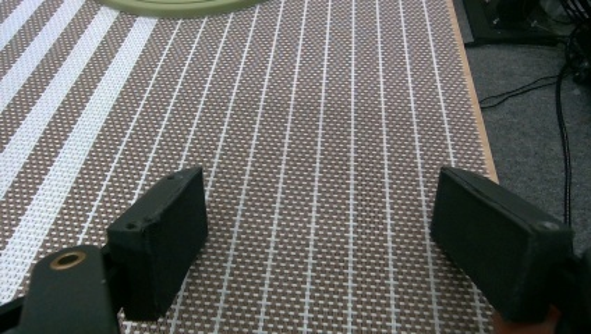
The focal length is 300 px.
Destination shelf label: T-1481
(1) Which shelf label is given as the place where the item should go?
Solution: The item should go to the shelf labelled T-1481.
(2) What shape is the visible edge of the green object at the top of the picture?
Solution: Curved, like part of a circle
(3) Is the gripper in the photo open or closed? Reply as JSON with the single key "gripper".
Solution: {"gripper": "open"}
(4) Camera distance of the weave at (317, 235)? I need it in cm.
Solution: around 10.2 cm
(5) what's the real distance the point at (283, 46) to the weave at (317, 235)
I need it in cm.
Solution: around 9.5 cm
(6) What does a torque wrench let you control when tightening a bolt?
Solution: How much torque is applied
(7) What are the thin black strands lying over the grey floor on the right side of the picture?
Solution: They look like black cables.
